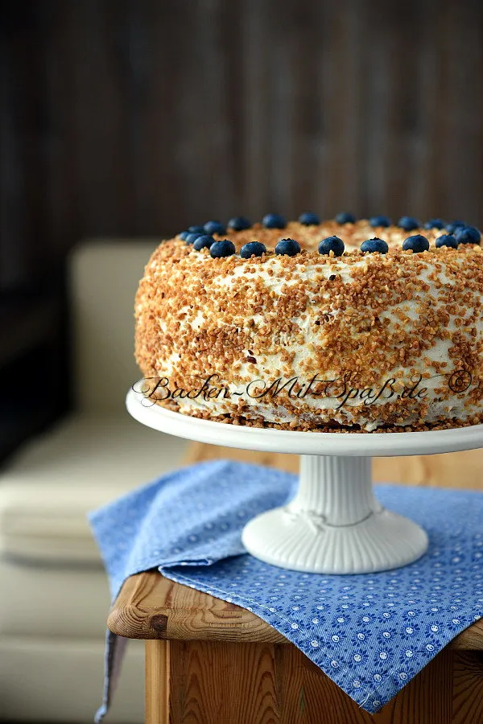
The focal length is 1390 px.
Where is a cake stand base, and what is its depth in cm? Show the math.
Pixel: (334, 524)
Edges: (252, 520), (426, 534)
Size in pixels = sqrt((426 - 252)**2 + (534 - 520)**2) = 175 px
Physical size ~ 13.8 cm
Distance = focal length * physical size / size in pixels = 1390 * 13.8 / 175 = 109.6 cm
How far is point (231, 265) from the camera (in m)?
1.028
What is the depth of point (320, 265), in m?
1.014
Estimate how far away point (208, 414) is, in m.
1.046
